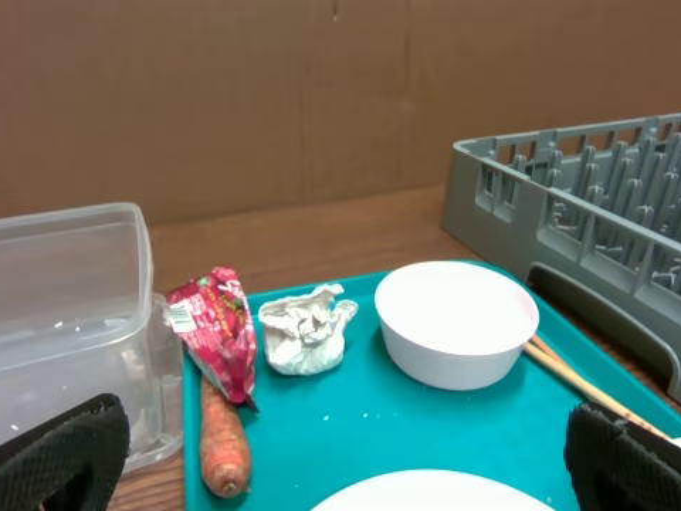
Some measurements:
So how far away from us is the spot at 524,33 in this picture, in centimetres? Answer in a sentence. The spot at 524,33 sits about 64 centimeters away.
So how far away from us is the spot at 525,368 in this picture, in centimetres? Answer in a sentence. The spot at 525,368 sits about 35 centimeters away.
So how far away from us is the spot at 424,251 in this picture, in centimetres? Answer in a sentence. The spot at 424,251 sits about 52 centimeters away.
So how far away from us is the spot at 274,305 in this picture, in centimetres? Answer in a sentence. The spot at 274,305 sits about 33 centimeters away.
So how far away from us is the spot at 301,301 in this picture, in centimetres? Answer in a sentence. The spot at 301,301 sits about 34 centimeters away.
